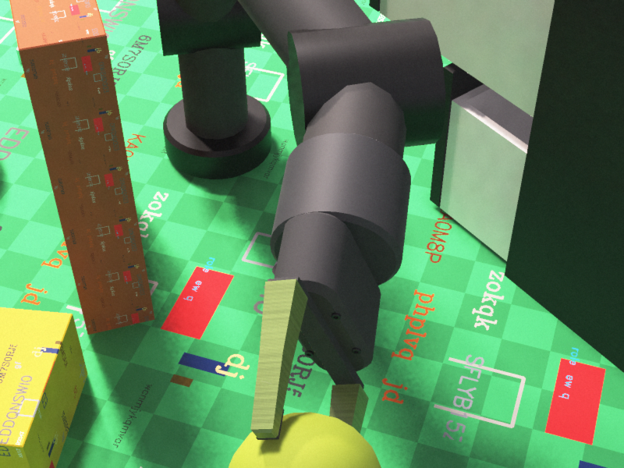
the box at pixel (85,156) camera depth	73 centimeters.
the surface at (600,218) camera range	77 centimeters.
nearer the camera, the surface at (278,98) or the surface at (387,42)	The surface at (387,42).
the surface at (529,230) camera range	85 centimeters.
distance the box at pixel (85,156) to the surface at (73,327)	14 centimeters.
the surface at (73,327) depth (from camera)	79 centimeters.
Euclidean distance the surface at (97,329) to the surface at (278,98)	35 centimeters.
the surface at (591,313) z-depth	83 centimeters.
